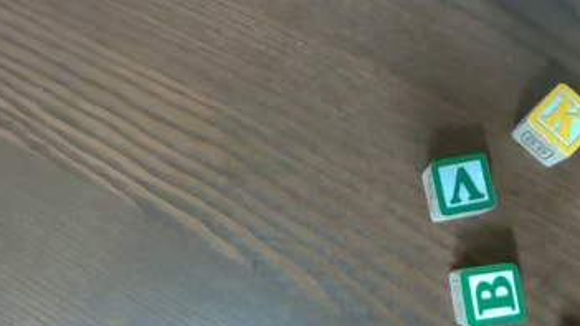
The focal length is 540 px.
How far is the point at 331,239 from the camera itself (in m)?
0.311

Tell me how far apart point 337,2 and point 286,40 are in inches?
1.59

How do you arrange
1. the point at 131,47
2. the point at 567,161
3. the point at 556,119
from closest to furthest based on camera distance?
the point at 556,119 < the point at 567,161 < the point at 131,47

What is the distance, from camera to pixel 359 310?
0.988 feet

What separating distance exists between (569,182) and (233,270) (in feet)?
0.662

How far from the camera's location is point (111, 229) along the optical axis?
1.068 ft

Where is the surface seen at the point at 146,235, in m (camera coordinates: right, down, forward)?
(-0.086, 0.044, 0.322)

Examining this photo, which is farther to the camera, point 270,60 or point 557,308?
point 270,60

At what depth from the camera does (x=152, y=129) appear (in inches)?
13.23

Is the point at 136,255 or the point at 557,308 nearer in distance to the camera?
the point at 557,308

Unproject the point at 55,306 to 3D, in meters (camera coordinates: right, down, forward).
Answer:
(-0.139, 0.086, 0.319)

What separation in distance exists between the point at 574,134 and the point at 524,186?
1.64 inches

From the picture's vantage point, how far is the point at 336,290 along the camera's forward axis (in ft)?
1.000

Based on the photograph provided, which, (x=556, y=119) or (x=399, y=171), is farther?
(x=399, y=171)

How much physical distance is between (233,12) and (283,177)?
0.366 feet

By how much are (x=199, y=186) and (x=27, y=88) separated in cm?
13.0

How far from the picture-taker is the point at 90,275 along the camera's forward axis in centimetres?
32.1

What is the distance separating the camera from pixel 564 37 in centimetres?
32.3

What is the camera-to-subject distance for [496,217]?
304mm

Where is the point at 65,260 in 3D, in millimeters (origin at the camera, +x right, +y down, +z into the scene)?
(-135, 59, 324)

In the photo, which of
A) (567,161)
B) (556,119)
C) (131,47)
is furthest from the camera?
(131,47)

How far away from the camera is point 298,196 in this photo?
0.318m

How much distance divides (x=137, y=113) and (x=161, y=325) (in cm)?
12.9
